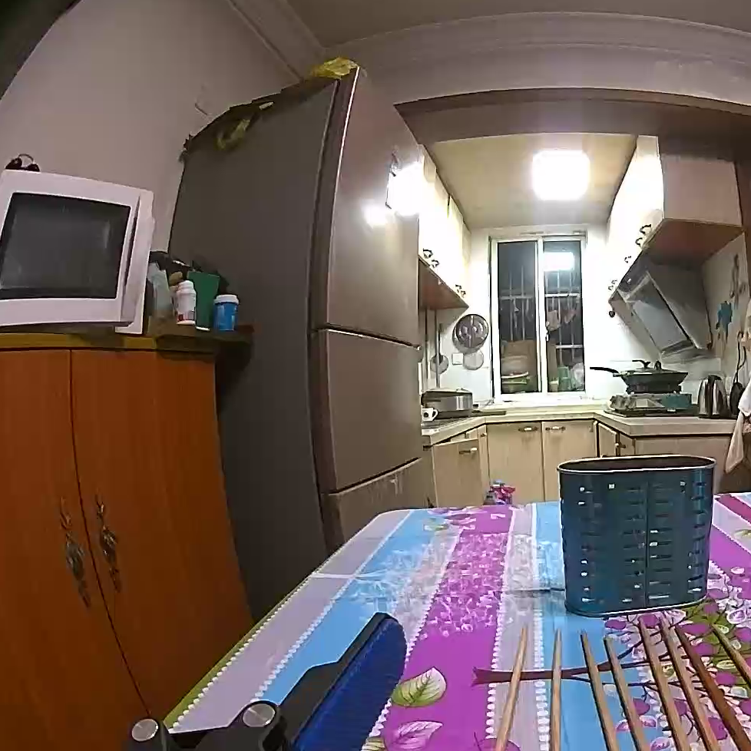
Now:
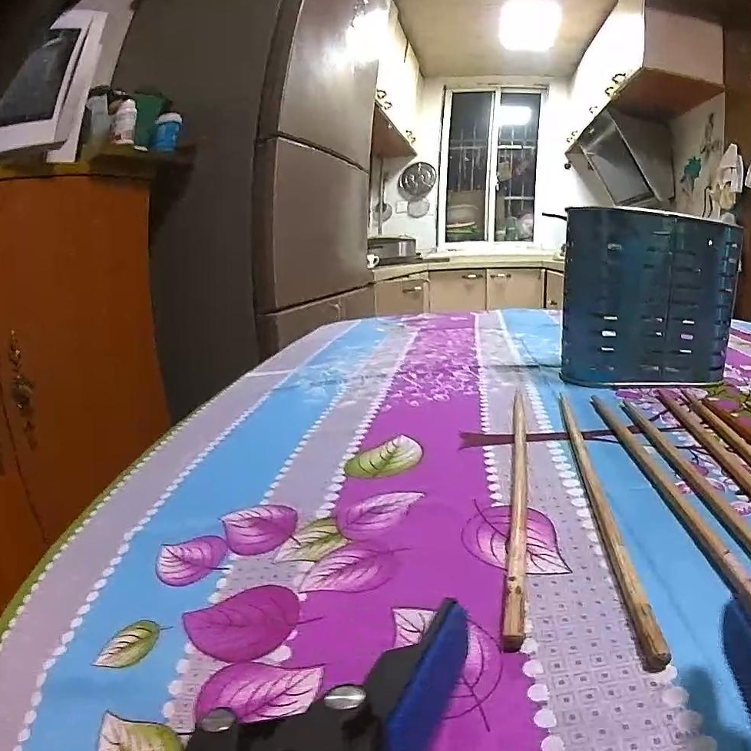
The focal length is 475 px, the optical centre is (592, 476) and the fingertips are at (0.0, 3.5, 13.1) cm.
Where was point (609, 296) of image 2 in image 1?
[595, 546]
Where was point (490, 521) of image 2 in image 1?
[482, 750]
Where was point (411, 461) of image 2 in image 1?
[437, 694]
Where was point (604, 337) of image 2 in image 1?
[594, 579]
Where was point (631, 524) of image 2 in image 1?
out of view
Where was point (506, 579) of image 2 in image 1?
out of view
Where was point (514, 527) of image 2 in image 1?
out of view
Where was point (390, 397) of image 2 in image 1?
[428, 623]
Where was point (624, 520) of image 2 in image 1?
out of view
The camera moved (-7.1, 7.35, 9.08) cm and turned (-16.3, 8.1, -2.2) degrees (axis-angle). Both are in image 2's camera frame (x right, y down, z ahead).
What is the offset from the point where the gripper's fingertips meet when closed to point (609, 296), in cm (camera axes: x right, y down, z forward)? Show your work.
Match in image 1: (595, 546)
Lens distortion: too large to triangulate
Depth by eye ≈ 33.7 cm
Right of the camera ≈ 1.3 cm
Down from the camera ≈ -13.5 cm
From the fingertips = (right, down, depth) − fingertips = (1.3, -13.5, 33.7) − (0.0, 3.5, 13.1) = (1.3, -17.0, 20.6) cm
Would the fingertips close on that exact spot? no
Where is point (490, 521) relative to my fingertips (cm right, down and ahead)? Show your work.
Match in image 1: (482, 750)
Lens distortion: too large to triangulate
Depth by eye ≈ 19.3 cm
Right of the camera = (x − centre x) × depth ÷ focal length = (490 − 592) × 19.3 ÷ 475 = -4.1 cm
Down from the camera = (y − centre y) × depth ÷ focal length = (521 − 476) × 19.3 ÷ 475 = 1.8 cm
From the fingertips = (right, down, depth) − fingertips = (-4.1, 1.8, 19.3) − (0.0, 3.5, 13.1) = (-4.1, -1.7, 6.2) cm
Would the fingertips close on that exact spot? no
